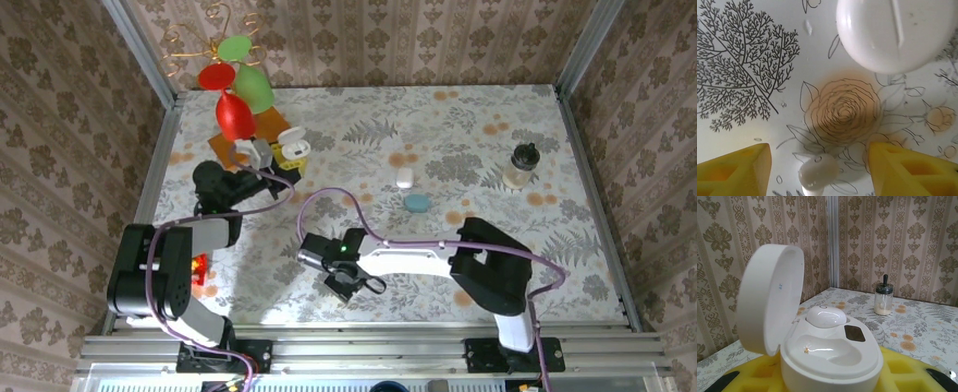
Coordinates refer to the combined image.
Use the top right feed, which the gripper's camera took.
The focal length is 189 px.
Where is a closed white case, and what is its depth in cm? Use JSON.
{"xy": [896, 15], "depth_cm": 6.7}
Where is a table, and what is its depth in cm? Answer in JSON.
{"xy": [720, 12], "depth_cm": 7.9}
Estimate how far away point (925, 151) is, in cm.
11.4
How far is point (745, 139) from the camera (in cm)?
9.7
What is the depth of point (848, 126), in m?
0.102
